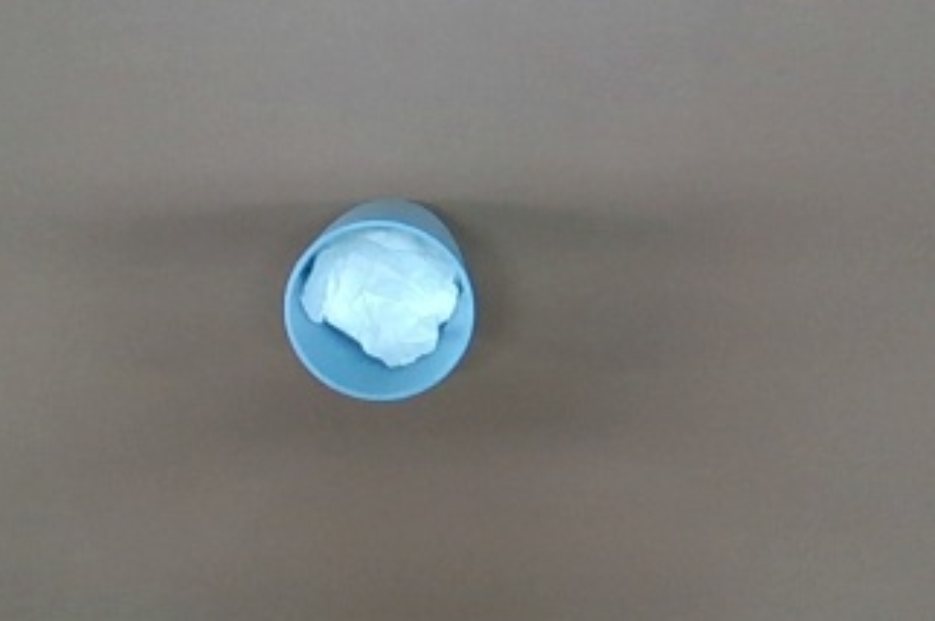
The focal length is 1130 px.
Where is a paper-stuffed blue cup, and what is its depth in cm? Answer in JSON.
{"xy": [378, 294], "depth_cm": 50.5}
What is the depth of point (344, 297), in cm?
50.6
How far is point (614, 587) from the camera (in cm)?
61.6
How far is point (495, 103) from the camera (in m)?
0.552
